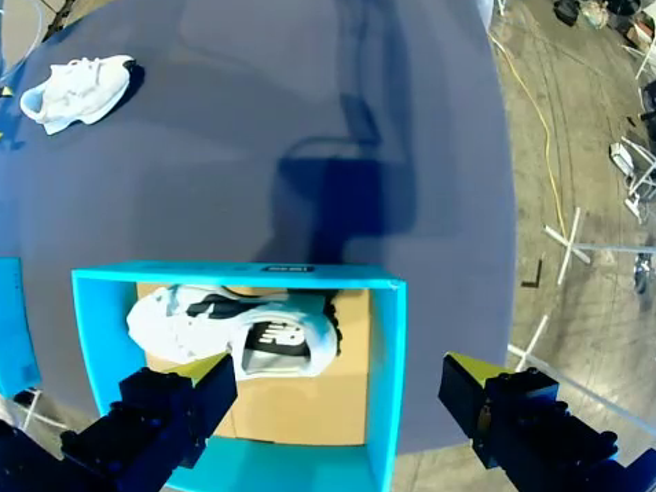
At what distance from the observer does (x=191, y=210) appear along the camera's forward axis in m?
0.384

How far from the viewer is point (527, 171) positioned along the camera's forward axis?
1.181 meters

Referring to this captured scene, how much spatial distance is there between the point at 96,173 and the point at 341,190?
42.8cm

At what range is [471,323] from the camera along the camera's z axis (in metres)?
0.396

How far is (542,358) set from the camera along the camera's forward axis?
1226mm

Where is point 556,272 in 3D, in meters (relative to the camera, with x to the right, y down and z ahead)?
(1.221, 0.144, 1.205)

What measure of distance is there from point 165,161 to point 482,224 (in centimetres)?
48.9

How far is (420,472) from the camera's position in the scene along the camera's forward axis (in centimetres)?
124.2

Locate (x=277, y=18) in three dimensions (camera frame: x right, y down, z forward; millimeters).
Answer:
(-92, -388, 380)

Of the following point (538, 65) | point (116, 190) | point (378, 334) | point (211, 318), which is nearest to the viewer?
point (211, 318)

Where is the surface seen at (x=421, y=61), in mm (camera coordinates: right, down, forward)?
(149, -302, 386)

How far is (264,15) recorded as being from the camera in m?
0.379

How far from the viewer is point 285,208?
38.7 cm

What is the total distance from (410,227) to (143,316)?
14.86 inches

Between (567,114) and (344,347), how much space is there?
1885 mm

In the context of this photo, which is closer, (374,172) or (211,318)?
(211,318)

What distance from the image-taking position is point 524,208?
118.5cm

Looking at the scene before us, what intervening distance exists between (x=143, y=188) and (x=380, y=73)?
406 millimetres

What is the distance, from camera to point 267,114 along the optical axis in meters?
0.384

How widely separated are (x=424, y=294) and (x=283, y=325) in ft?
0.652

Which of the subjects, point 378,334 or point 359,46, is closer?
point 378,334

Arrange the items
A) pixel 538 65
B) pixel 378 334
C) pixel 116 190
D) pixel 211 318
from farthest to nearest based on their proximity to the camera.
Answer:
1. pixel 538 65
2. pixel 116 190
3. pixel 378 334
4. pixel 211 318

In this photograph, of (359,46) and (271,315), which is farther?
(359,46)
